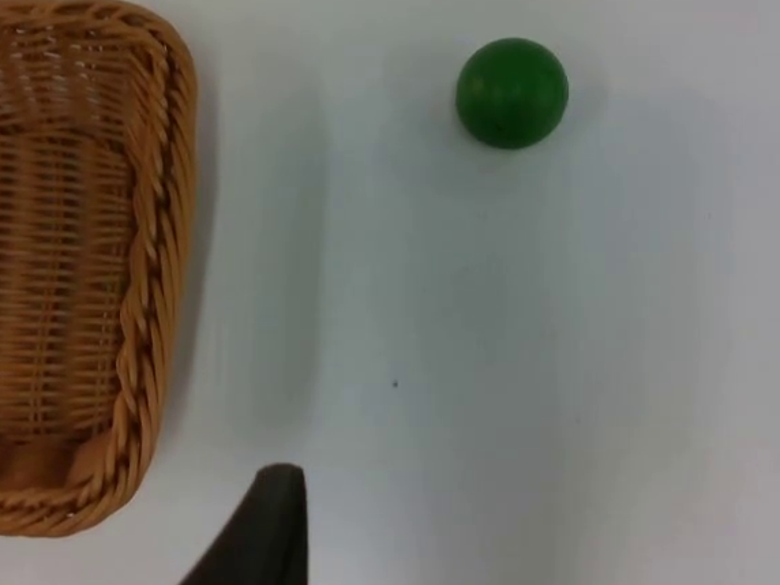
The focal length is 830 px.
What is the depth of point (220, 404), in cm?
34.0
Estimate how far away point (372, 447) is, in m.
0.33
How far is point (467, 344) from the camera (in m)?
0.34
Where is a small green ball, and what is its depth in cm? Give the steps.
Position in the image: (512, 92)
Endpoints: (494, 146), (530, 40)
Apparent size = √((530 − 494)² + (146 − 40)²) = 112 px
Physical size ≈ 4.3 cm
Distance from the camera = focal length × physical size / apparent size = 830 × 4.3 / 112 = 31.9 cm
